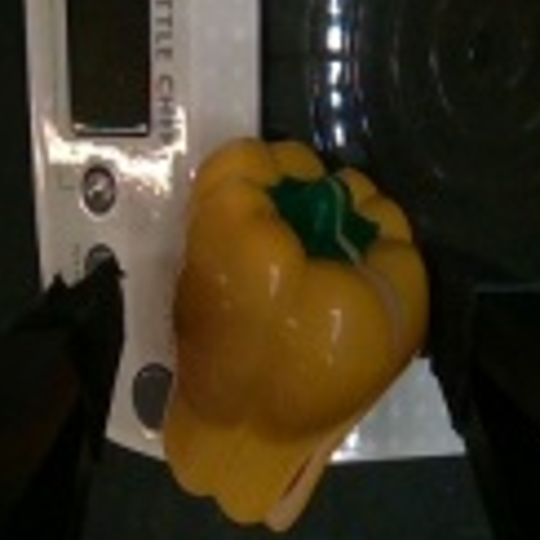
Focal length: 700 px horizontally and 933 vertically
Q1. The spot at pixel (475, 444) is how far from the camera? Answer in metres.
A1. It's 0.125 metres away.

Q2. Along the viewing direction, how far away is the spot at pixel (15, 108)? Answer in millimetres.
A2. 173 millimetres from the camera.

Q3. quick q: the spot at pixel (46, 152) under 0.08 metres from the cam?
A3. no

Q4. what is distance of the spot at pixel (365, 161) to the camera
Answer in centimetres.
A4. Close to 16.6 centimetres.

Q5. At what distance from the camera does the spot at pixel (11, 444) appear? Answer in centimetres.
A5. That's 8.6 centimetres.

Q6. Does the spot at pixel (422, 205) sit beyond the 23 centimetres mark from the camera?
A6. no

